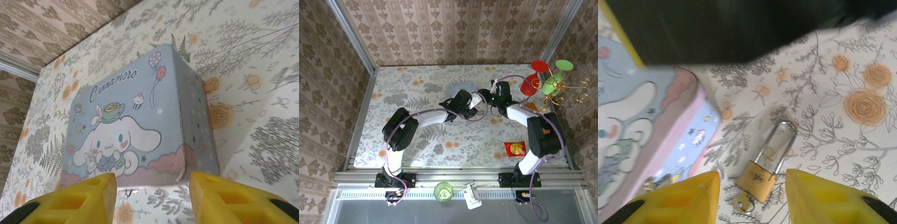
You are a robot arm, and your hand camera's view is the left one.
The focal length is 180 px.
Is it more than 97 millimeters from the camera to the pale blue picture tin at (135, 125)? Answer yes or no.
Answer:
yes
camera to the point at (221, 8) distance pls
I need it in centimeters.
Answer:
23.8 centimeters
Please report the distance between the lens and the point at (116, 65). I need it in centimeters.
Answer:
35.8 centimeters
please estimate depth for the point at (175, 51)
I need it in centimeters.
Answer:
17.1 centimeters
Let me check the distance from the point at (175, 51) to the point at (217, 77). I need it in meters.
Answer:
0.071 meters
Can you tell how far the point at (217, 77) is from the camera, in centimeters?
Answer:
21.3 centimeters
